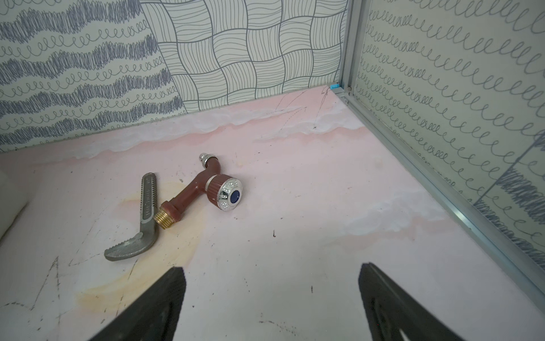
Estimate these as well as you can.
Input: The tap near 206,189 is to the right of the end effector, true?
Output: No.
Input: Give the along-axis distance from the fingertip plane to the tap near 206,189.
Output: About 13.2 centimeters.
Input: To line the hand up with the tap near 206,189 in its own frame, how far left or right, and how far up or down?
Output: Left: 7.8 centimeters; down: 3.8 centimeters.
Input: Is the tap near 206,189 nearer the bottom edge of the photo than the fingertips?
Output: No.
